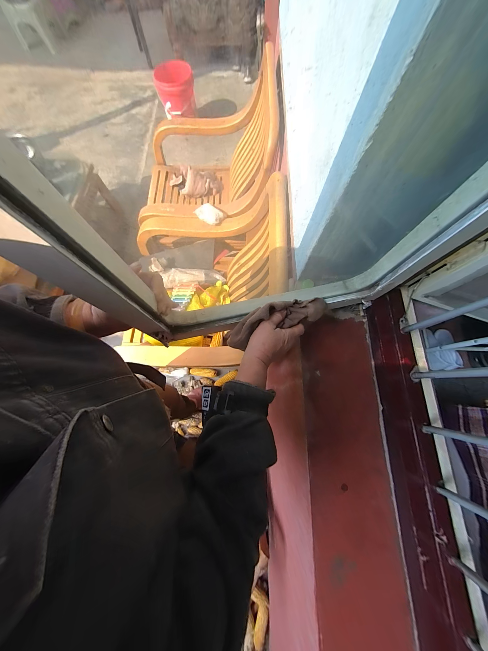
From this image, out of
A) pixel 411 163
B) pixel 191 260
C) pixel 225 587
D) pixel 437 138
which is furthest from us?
pixel 191 260

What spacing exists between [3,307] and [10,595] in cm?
21.2

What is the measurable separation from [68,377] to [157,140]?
5.387 ft

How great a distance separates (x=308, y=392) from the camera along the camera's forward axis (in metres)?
0.48

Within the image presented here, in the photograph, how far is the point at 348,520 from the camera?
0.41m

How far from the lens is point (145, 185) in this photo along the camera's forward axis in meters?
2.00

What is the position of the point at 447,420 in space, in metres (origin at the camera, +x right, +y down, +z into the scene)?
(0.982, 0.460, 0.992)

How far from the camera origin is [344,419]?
17.81 inches

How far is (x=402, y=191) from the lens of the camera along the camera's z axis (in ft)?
0.97

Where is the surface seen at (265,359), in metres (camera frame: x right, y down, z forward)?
(0.036, 0.058, 0.351)

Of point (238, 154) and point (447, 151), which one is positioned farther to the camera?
point (238, 154)

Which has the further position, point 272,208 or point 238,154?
point 238,154

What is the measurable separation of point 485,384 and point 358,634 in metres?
1.70

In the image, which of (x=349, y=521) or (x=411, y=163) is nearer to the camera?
(x=411, y=163)

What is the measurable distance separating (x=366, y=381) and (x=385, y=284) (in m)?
0.23

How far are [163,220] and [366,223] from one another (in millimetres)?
966

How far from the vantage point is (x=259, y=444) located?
0.891 ft

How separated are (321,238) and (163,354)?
690 millimetres

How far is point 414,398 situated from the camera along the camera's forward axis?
44.8 centimetres

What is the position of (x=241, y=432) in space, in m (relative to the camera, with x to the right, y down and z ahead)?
(-0.003, 0.142, 0.272)

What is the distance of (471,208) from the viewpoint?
0.24m

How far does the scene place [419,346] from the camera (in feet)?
1.52

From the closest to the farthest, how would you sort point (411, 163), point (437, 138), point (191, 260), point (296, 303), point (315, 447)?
point (437, 138)
point (411, 163)
point (296, 303)
point (315, 447)
point (191, 260)
